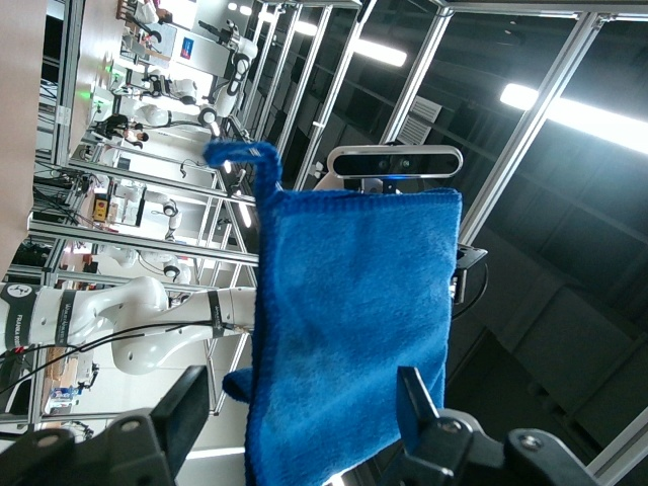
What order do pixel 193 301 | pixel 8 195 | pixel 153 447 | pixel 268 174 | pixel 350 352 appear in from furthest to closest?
1. pixel 8 195
2. pixel 193 301
3. pixel 350 352
4. pixel 268 174
5. pixel 153 447

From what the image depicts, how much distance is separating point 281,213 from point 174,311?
2.488ft

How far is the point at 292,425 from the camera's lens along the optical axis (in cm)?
17.2

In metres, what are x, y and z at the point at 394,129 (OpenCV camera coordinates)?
(0.266, -0.469, 1.554)

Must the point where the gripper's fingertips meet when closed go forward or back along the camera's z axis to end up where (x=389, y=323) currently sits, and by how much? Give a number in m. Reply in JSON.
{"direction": "forward", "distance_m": 0.028}

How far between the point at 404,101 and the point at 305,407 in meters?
1.508

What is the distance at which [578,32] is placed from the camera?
905mm

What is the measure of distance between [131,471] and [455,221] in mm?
183

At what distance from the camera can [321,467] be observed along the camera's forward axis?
0.614 ft

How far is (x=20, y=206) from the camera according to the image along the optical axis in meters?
1.059

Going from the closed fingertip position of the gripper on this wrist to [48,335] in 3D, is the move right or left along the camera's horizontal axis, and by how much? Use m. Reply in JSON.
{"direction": "left", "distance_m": 0.517}

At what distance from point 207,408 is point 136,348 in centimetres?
70.7

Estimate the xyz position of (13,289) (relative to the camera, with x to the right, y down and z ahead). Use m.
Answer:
(-0.592, 0.079, 0.734)

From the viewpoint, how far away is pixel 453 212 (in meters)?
0.213

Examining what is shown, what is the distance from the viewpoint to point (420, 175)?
0.372 meters

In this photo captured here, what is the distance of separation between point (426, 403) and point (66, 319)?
0.826m

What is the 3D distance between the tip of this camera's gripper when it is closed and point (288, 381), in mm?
9

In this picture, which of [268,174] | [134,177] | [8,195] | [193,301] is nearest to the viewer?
[268,174]

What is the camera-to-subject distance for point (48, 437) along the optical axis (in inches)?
3.97

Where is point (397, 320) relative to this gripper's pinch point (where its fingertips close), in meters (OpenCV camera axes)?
(0.045, -0.026, 0.031)

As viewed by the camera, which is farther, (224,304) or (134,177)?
(134,177)

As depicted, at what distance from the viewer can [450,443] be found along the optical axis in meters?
0.102

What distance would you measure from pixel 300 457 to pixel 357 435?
0.036 meters

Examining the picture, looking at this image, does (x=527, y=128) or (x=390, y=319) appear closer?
(x=390, y=319)

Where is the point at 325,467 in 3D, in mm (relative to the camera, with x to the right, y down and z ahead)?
(-1, 106, 188)

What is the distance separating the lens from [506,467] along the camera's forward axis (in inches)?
3.90

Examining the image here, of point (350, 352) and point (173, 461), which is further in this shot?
point (350, 352)
